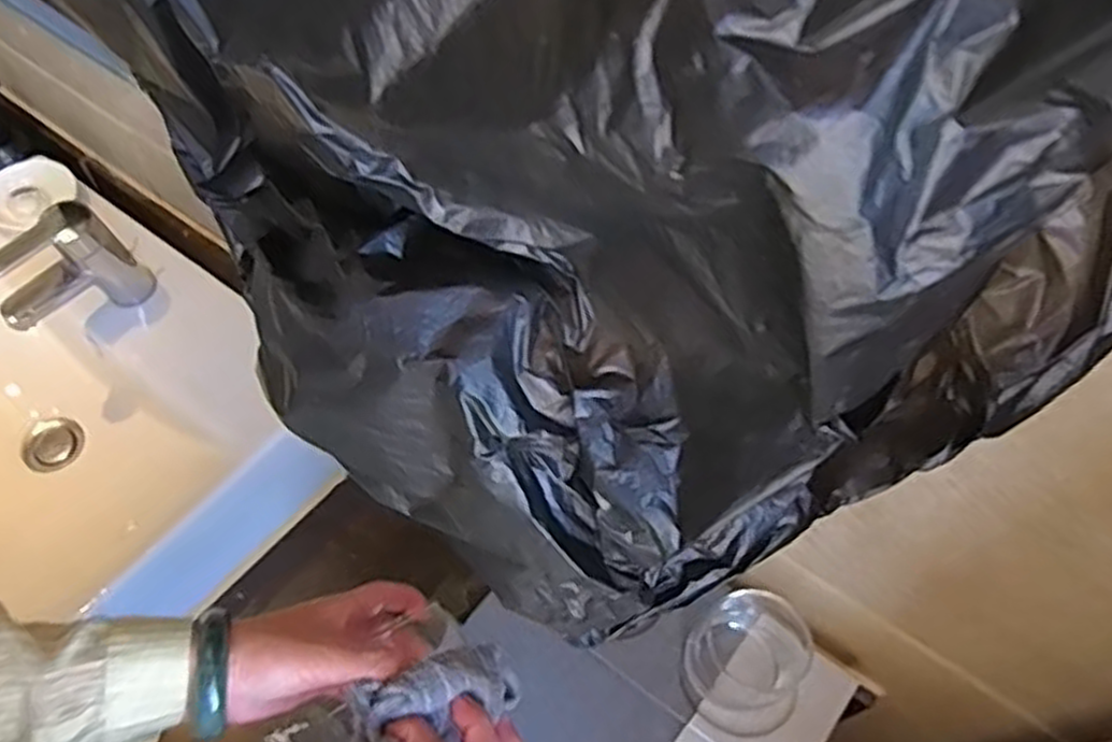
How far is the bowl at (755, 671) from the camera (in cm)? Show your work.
Opposite edges: (747, 588), (747, 737)
Physical size ≈ 10.4 cm
Size in the image = 737 − 588 = 149 px
Focal length ≈ 810 px
Distance from the camera = focal length × physical size / size in the image = 810 × 10.4 / 149 = 56.5 cm
